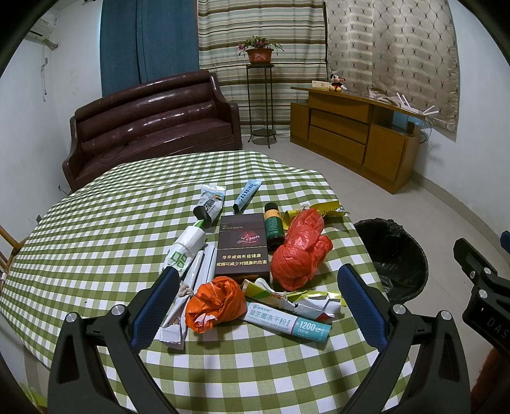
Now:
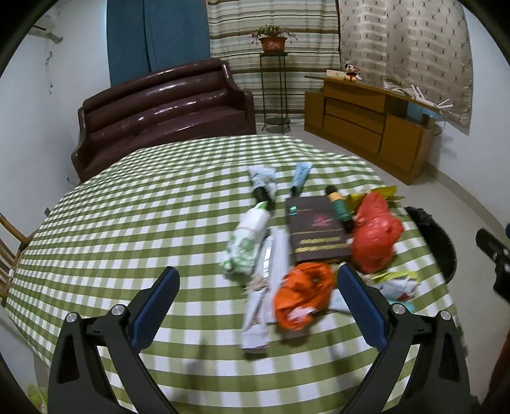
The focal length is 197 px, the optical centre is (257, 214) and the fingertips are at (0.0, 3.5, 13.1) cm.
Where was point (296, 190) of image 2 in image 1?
[238, 208]
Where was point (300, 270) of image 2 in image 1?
[211, 283]
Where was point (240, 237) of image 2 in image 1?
[173, 251]
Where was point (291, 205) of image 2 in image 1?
[224, 223]
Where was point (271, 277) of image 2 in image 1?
[195, 286]
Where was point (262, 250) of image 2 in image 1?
[193, 262]
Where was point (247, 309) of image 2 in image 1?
[170, 311]
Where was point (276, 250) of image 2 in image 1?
[203, 263]
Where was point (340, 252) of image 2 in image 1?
[258, 268]
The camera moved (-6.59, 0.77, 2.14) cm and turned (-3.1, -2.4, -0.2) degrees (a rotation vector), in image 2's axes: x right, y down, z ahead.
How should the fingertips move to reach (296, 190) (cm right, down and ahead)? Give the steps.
Match in image 1: (238, 208)
Lens distortion: small
Corrected for the turn = (238, 208) rotated by (3.1, 2.4, 0.2) degrees = (246, 197)
Shift in x = 246 - 296 = -50 px
Pixels from centre = 246 - 257 = -11 px
Depth = (focal length * move right - pixels from centre * move ahead) / shift = (197 * (-6.59) - (-11) * 2.14) / (-50) = (-1298.23 - (-23.54)) / (-50) = -1274.69 / (-50) = 25.5 cm
Right of the camera = (x - centre x) * depth / focal length = (296 - 257) * 25.5 / 197 = 5.0 cm
Down from the camera = (y - centre y) * depth / focal length = (190 - 214) * 25.5 / 197 = -3.1 cm
From the fingertips = (right, down, depth) - fingertips = (5.0, -3.1, 25.5) - (0.0, 3.5, 13.1) = (5.0, -6.6, 12.4) cm
Between the fingers? no
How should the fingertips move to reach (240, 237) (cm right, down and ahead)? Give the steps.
Match in image 1: (173, 251)
Lens distortion: too large to triangulate
Depth by eye ~ 16.9 cm
Right of the camera = (x - centre x) * depth / focal length = (240 - 257) * 16.9 / 197 = -1.5 cm
Down from the camera = (y - centre y) * depth / focal length = (237 - 214) * 16.9 / 197 = 2.0 cm
From the fingertips = (right, down, depth) - fingertips = (-1.5, 2.0, 16.9) - (0.0, 3.5, 13.1) = (-1.5, -1.5, 3.8) cm
Between the fingers? no
